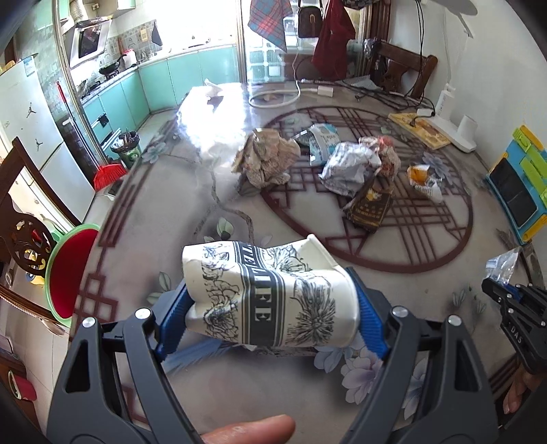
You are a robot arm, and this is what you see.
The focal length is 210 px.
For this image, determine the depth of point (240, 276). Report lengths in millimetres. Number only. 86
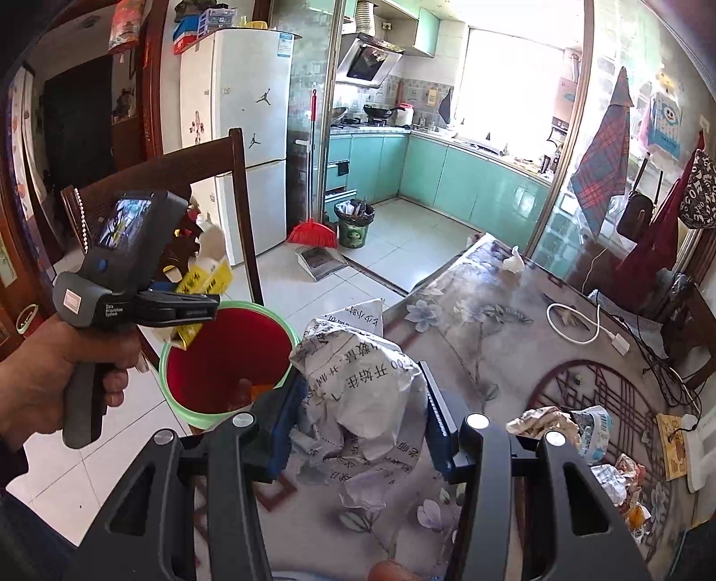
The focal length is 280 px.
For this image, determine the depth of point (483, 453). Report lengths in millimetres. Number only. 58
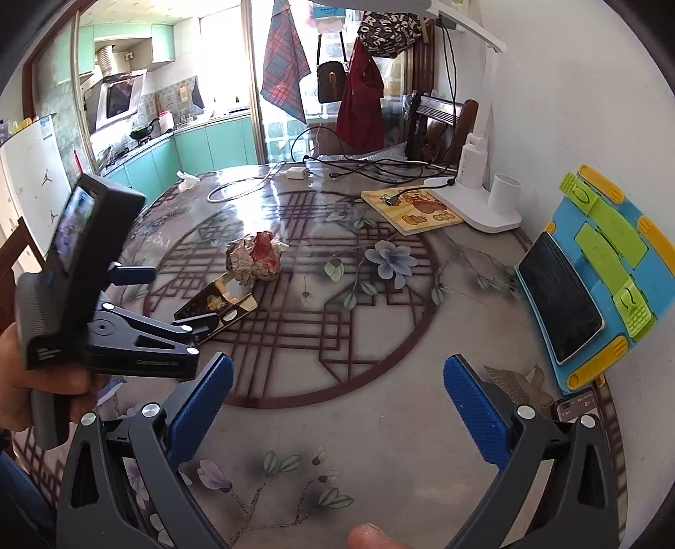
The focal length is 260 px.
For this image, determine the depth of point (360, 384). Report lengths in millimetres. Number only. 222
